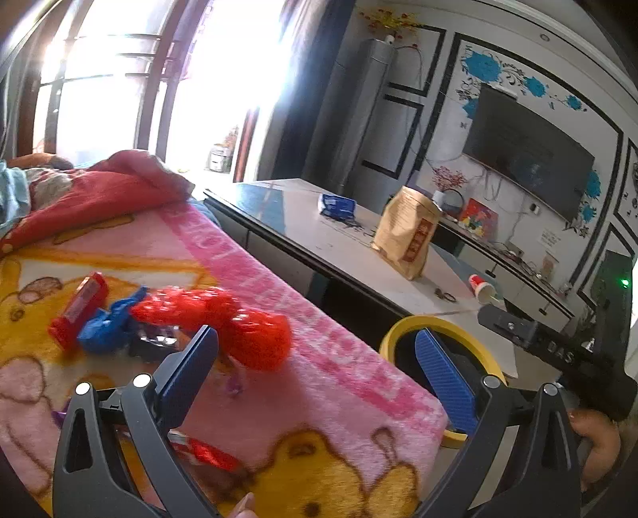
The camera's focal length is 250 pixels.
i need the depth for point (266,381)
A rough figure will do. Roughly 20 cm
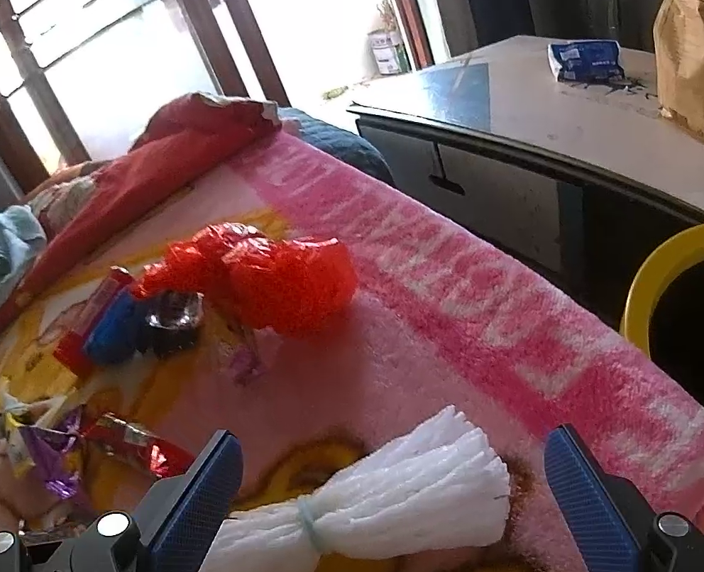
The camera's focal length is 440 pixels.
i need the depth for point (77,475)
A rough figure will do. Roughly 20 cm
